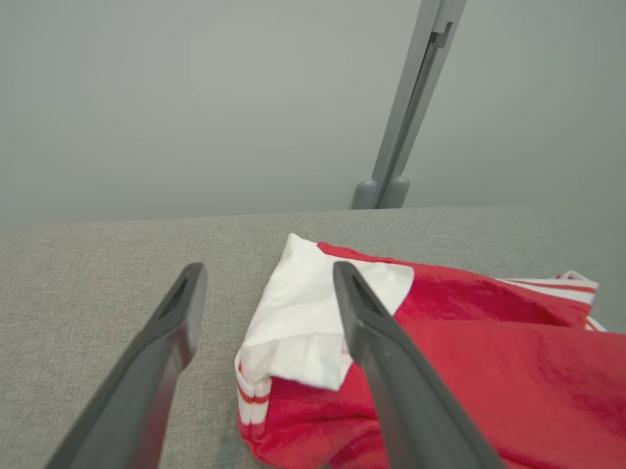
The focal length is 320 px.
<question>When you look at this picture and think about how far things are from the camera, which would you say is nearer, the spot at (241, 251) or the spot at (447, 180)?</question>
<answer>the spot at (241, 251)</answer>
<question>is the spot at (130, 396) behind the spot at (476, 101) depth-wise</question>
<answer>no</answer>
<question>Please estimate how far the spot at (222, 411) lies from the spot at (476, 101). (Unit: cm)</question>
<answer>approximately 62.2cm</answer>
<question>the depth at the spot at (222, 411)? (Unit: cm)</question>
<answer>approximately 16.9cm</answer>
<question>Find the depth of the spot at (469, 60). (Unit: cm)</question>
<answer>approximately 53.5cm</answer>
